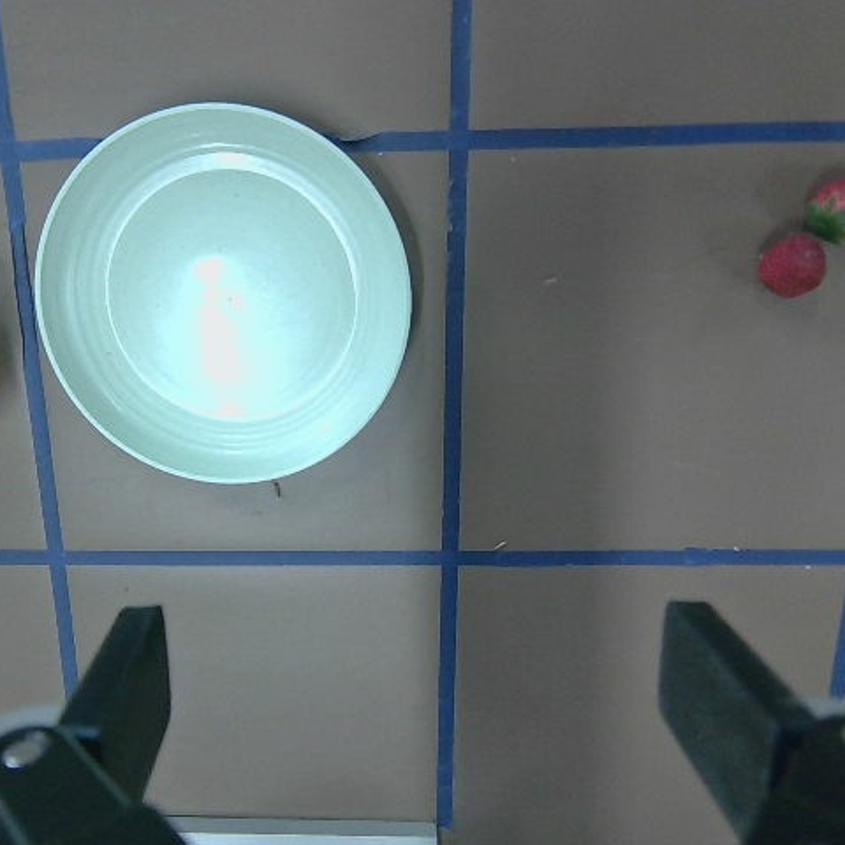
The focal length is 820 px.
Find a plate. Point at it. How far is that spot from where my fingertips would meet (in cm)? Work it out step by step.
Where the fingertips would meet: at (413, 620), depth ≈ 15.9 cm
Plate: at (224, 280), depth ≈ 44.3 cm
Forward = object depth − fingertip depth = 44.3 − 15.9 = 28.4 cm
Right of the fingertips ≈ -8.1 cm
Down from the fingertips ≈ -11.4 cm
Total distance = √(forward² + right² + down²) = √(28.4² + (-8.1)² + (-11.4)²) = 31.7 cm
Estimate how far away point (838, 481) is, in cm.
46.7
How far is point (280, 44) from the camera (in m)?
0.417
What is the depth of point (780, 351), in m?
0.449
